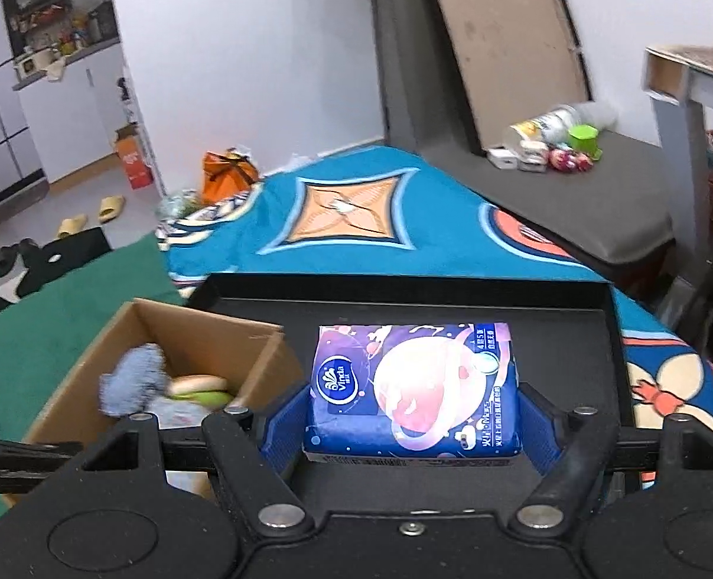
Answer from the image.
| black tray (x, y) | x=576, y=306 |
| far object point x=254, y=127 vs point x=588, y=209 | Point x=254, y=127 |
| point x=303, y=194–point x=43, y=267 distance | 96.4 cm |
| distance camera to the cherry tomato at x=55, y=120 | Can't see any cherry tomato |
